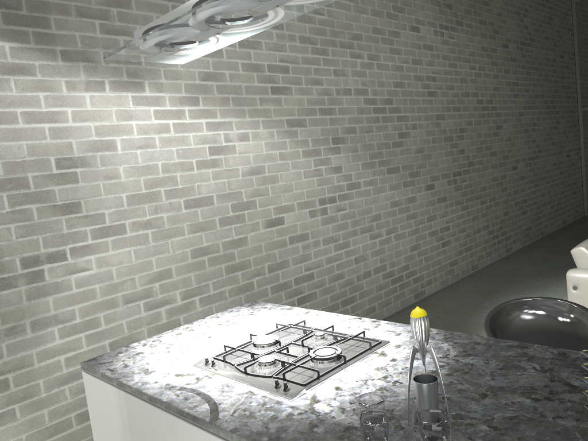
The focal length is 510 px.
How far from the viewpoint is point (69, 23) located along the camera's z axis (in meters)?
2.96

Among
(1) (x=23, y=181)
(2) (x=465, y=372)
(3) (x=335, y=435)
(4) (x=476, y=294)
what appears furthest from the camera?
(4) (x=476, y=294)

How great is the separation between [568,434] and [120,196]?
2726 millimetres

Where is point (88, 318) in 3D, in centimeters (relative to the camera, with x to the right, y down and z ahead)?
(-122, 58, 302)

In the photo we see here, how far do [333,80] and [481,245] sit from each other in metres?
3.36

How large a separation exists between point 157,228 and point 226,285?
27.8 inches

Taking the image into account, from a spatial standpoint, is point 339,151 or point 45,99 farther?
point 339,151

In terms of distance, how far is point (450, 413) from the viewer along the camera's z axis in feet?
4.18

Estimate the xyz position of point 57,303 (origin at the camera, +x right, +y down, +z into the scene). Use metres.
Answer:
(-1.35, 0.47, 2.90)

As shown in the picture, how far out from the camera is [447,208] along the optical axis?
606 centimetres

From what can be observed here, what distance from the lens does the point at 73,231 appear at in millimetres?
2967

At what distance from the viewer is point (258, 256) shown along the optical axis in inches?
156

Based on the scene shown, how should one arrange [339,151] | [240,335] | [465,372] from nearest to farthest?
[465,372] → [240,335] → [339,151]

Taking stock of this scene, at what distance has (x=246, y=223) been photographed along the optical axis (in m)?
3.89

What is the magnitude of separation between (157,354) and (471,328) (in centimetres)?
339

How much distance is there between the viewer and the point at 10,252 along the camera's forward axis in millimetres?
2732

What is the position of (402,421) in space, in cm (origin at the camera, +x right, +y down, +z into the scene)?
(27, 50, 126)

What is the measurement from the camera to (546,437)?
1122 millimetres

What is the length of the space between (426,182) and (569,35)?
580cm

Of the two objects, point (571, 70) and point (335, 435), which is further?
point (571, 70)

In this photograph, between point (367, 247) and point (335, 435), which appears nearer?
point (335, 435)

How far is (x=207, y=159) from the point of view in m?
3.64

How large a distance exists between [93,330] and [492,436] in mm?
2516
